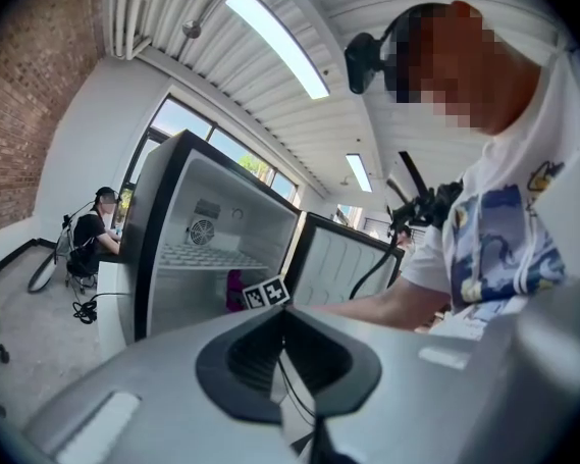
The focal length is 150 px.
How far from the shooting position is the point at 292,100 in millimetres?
1661

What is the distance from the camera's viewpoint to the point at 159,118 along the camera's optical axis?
1.465 meters

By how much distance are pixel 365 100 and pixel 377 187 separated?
6.878 ft

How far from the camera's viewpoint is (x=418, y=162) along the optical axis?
185.5 centimetres

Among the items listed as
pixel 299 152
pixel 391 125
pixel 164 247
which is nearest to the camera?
pixel 164 247

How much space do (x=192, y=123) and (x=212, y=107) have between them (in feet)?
1.364

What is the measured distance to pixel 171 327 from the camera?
29.3 cm

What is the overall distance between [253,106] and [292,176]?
193.7 centimetres

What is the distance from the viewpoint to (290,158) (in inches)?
123.13

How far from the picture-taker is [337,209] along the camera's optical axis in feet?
13.721

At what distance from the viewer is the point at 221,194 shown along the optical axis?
0.443 metres

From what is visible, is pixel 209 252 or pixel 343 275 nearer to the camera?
pixel 209 252

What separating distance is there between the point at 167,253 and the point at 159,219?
0.486 feet

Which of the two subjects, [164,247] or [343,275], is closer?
[164,247]

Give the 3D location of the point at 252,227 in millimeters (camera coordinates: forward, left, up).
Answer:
(553, 139, 15)

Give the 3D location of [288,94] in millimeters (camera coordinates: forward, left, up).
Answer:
(1568, -7, 1757)

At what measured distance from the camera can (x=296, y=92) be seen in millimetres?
1508

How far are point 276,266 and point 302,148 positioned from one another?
2903 millimetres

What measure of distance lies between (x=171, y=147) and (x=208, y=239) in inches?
12.91

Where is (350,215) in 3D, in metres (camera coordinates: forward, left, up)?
(4.080, -1.661, 0.452)

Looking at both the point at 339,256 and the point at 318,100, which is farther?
the point at 318,100

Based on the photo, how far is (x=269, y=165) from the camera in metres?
3.247

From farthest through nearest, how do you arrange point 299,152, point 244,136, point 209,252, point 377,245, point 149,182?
1. point 299,152
2. point 244,136
3. point 377,245
4. point 209,252
5. point 149,182
